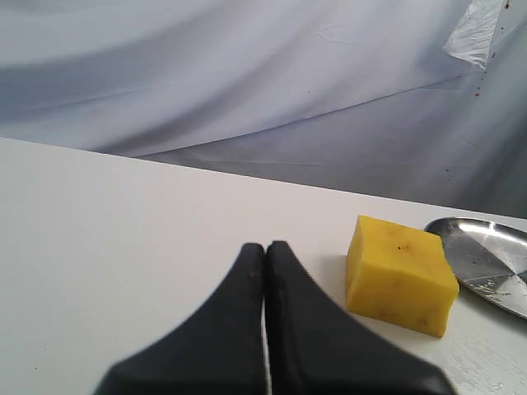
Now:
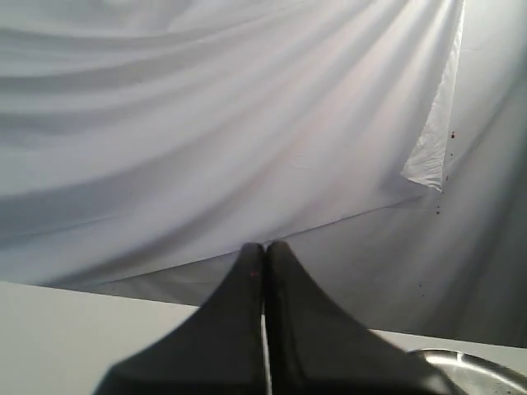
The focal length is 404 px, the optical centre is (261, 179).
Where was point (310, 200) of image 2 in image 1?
[340, 78]
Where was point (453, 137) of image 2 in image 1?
[507, 6]
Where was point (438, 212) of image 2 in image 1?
[478, 94]
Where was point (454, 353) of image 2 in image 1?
[487, 223]
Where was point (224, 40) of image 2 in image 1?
out of view
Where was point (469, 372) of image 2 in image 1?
[500, 240]
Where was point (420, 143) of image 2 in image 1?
[469, 12]
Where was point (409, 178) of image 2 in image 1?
[452, 53]
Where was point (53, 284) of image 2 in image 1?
hidden
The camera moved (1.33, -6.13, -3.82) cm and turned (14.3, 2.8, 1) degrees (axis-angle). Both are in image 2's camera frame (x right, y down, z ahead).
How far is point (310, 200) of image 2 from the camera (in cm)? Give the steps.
In image 1: (340, 78)
Lens distortion: small
With the camera's turn undone = (340, 78) rotated by (-14.3, -2.8, -1) degrees = (317, 180)
Parallax in y = 180 - 200 = -20 px
Pixels from centre = 180 - 179 = 1 px
Depth = (focal length × move down - pixels from centre × move ahead) / parallax = (404 × (-6.13) - 1 × (-3.82)) / (-20) = (-2476.52 - (-3.82)) / (-20) = -2472.7 / (-20) = 123.6 cm
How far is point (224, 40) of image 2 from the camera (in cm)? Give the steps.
In image 1: out of view, so can't triangulate
Depth by eye ≈ 111.8 cm
